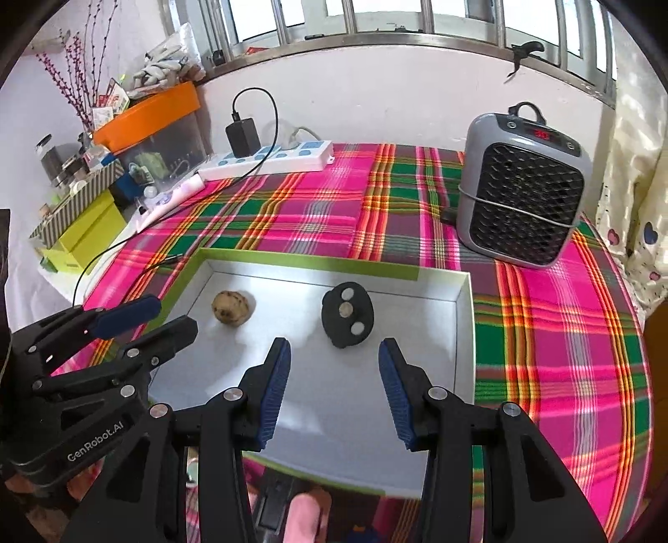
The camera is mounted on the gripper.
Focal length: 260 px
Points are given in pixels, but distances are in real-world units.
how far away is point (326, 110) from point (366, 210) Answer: 306 mm
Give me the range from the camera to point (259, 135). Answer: 505 mm
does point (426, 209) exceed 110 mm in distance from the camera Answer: yes
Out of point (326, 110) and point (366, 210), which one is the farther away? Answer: point (326, 110)
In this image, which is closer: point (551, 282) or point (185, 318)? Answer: point (185, 318)
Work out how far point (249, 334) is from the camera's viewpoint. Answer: 198 mm
